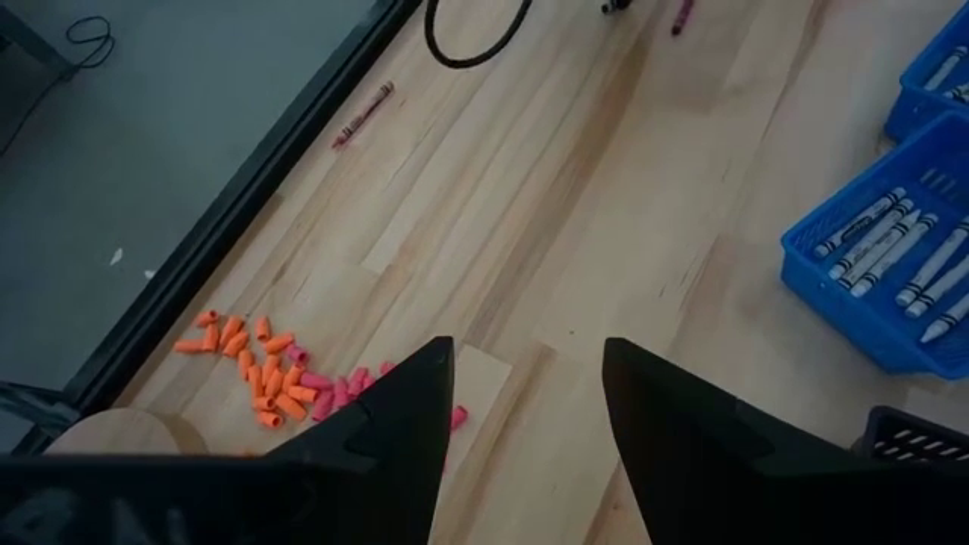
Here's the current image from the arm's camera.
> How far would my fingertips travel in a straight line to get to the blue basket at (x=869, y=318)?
roughly 0.276 m
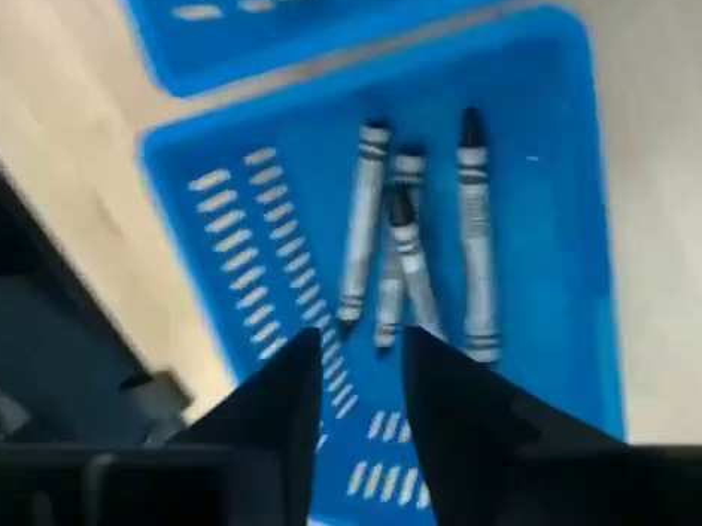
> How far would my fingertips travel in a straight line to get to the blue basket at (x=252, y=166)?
roughly 0.082 m
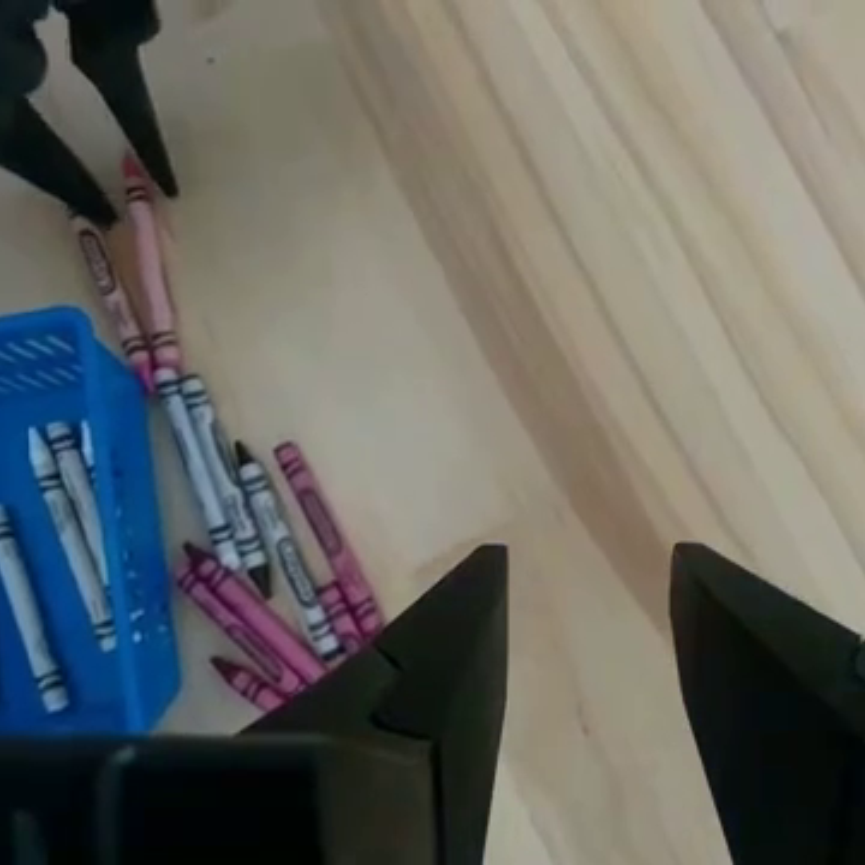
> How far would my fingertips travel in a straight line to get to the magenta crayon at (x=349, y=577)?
roughly 0.205 m
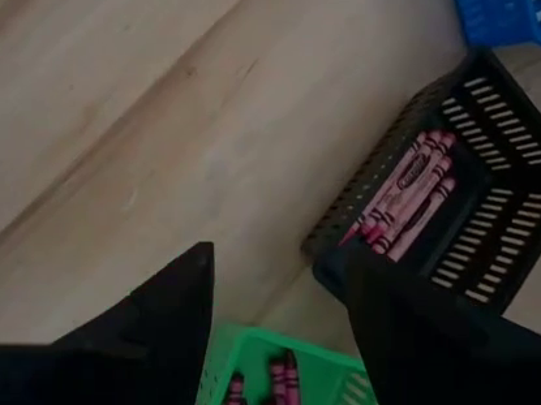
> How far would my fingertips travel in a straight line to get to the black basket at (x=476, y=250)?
roughly 0.208 m
